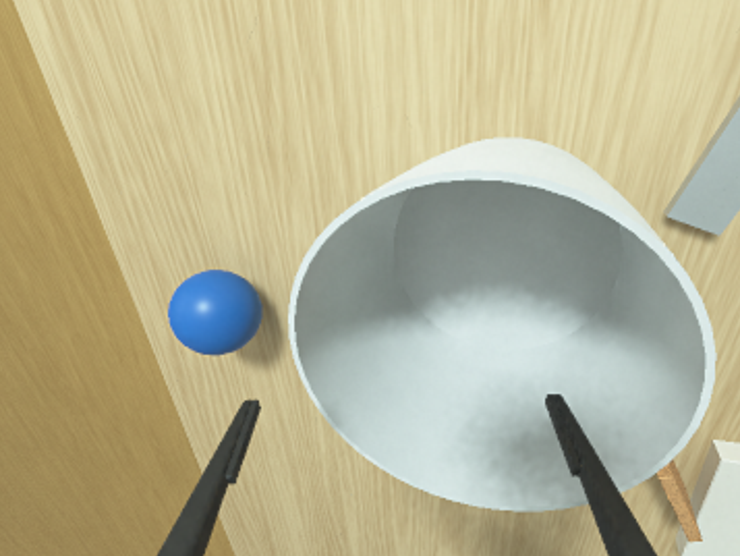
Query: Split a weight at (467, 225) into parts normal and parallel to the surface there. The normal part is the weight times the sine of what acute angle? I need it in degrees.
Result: ~90 deg
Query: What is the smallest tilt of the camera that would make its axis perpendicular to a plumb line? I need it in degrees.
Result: ~55 deg
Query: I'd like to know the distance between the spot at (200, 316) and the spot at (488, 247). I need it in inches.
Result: ~6.9 inches
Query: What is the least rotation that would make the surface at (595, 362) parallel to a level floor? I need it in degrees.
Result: ~84 deg
